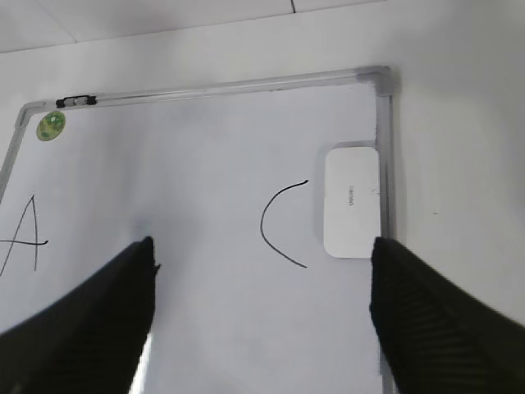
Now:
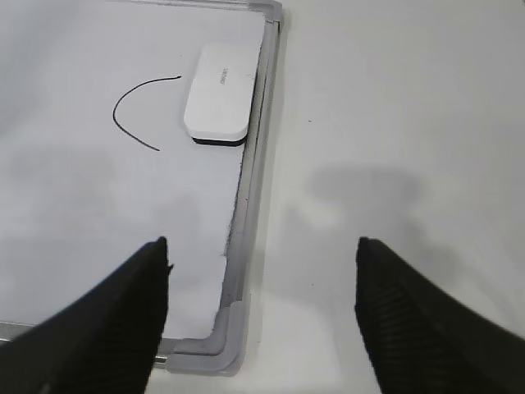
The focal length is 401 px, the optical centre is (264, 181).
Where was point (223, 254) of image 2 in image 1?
[378, 372]
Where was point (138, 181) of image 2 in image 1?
[296, 301]
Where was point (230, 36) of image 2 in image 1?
[344, 123]
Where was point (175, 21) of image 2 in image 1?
[289, 112]
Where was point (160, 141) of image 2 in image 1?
[305, 257]
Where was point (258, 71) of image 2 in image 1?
[379, 163]
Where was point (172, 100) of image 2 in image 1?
[306, 209]
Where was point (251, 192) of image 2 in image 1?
hidden
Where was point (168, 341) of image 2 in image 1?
out of view
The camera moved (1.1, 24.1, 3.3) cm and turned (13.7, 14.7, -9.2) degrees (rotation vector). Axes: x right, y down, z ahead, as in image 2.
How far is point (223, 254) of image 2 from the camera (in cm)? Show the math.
Match in image 1: (378, 372)
Lens distortion: small
Corrected for the turn = (378, 372) rotated by (-13.7, -14.7, 9.2) degrees = (238, 509)
Shift in y = 509 - 254 = 255 px
Pixels from centre = 509 - 181 = 328 px
Depth = (focal length * move down - pixels from centre * move ahead) / shift = (401 * 24.1 - 328 * 3.3) / 255 = (9664.1 - 1082.4) / 255 = 8581.7 / 255 = 33.7 cm
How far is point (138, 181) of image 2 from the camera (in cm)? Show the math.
Match in image 1: (296, 301)
Lens distortion: small
Corrected for the turn = (296, 301) rotated by (-13.7, -14.7, 9.2) degrees = (159, 415)
Shift in y = 415 - 181 = 234 px
Pixels from centre = 415 - 181 = 234 px
Depth = (focal length * move down - pixels from centre * move ahead) / shift = (401 * 24.1 - 234 * 3.3) / 234 = (9664.1 - 772.2) / 234 = 8891.9 / 234 = 38.0 cm
